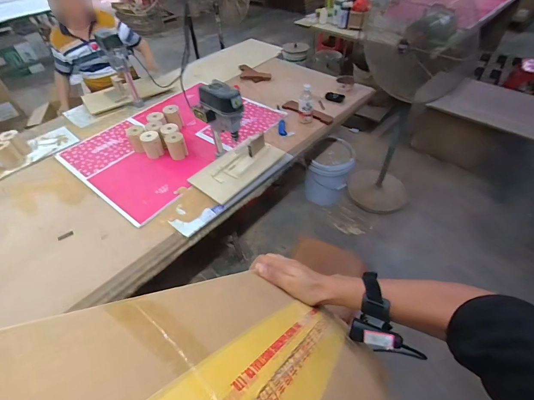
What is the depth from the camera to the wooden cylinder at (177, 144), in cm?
125.6
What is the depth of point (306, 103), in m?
1.30
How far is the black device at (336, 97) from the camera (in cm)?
155.3
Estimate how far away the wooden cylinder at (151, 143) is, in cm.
125.8
